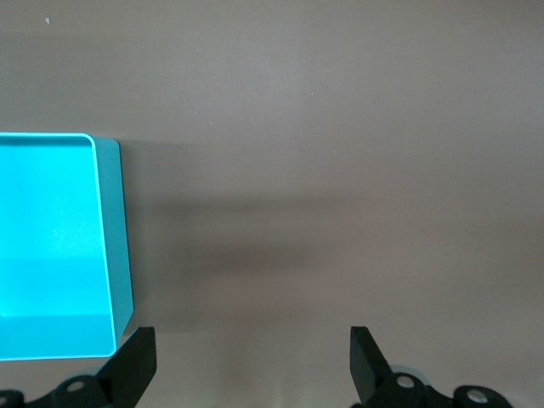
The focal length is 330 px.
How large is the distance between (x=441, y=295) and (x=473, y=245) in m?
0.110

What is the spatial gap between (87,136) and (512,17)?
0.643 meters

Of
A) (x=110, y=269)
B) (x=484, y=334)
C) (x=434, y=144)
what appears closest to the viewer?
(x=110, y=269)

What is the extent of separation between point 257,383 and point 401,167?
0.483 metres

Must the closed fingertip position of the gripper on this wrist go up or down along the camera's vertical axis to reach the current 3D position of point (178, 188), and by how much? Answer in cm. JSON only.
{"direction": "up", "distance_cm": 9.4}

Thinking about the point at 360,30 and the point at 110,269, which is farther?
the point at 360,30

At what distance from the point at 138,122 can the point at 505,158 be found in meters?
0.609

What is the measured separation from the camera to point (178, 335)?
598mm

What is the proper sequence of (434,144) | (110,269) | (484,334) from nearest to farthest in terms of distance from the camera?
(110,269), (434,144), (484,334)

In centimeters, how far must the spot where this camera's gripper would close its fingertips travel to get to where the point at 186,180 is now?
40.5

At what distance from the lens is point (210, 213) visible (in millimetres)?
548

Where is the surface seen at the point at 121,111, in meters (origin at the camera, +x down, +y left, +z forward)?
(-0.147, 0.235, 0.501)

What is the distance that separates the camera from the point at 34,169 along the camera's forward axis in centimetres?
51.2

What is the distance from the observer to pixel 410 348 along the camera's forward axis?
0.636 meters

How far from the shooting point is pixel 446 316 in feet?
2.048

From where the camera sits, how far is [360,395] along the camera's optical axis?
135 millimetres

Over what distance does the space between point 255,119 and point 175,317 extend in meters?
0.373

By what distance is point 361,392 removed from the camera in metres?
0.129

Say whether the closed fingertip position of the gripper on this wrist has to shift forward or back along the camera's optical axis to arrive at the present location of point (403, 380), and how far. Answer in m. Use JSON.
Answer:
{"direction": "back", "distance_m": 0.061}

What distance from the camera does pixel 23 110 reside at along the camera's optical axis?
0.493m

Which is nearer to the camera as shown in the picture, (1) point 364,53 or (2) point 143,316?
(1) point 364,53

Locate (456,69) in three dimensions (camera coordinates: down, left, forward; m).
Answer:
(-0.220, -0.289, 0.518)

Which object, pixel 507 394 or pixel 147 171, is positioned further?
pixel 507 394

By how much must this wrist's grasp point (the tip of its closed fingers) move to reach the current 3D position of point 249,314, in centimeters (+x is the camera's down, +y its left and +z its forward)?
(13.0, 3.5, 43.2)

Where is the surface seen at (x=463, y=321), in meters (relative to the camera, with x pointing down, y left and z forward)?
(0.220, -0.364, 0.629)

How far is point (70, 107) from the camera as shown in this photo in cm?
49.6

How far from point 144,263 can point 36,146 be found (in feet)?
0.806
